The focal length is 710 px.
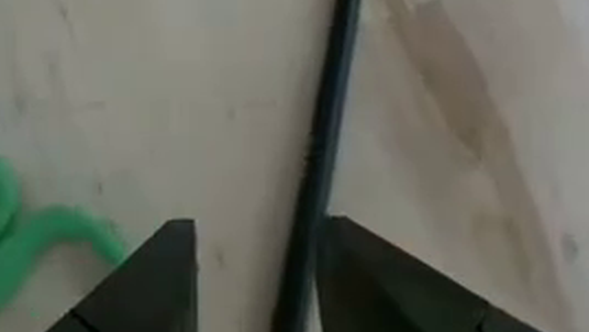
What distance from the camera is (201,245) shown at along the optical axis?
0.437 ft

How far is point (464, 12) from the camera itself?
146mm

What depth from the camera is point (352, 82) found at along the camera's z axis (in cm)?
14.1

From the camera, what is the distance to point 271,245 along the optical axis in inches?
5.30

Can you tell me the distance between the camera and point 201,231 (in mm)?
134

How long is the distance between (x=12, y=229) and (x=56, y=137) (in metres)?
0.02

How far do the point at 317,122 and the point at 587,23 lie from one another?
5.7cm

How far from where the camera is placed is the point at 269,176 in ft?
0.45

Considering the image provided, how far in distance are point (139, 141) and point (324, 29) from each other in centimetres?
4.2

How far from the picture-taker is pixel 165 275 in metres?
0.09

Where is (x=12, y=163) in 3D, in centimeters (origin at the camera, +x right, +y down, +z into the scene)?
(-5.4, 0.0, 13.1)

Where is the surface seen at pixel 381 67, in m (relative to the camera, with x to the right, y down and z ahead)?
(0.016, -0.019, 0.142)

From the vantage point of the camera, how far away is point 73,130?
0.437 feet

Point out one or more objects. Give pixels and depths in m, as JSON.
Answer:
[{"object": "thin dark-handled brush", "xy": [321, 122], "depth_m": 0.138}]
